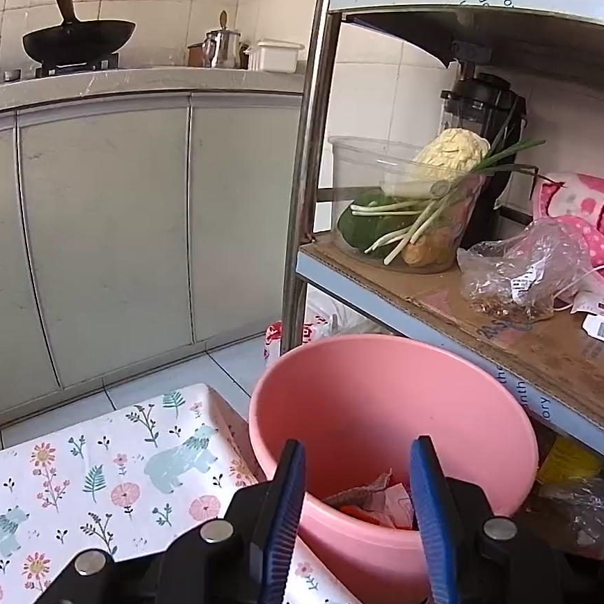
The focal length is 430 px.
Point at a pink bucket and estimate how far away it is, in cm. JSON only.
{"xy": [354, 399], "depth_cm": 42.5}
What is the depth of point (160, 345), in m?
1.042
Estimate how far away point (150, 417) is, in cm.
30.9
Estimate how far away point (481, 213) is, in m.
0.633
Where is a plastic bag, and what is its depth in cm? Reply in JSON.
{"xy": [516, 277], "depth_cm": 43.2}
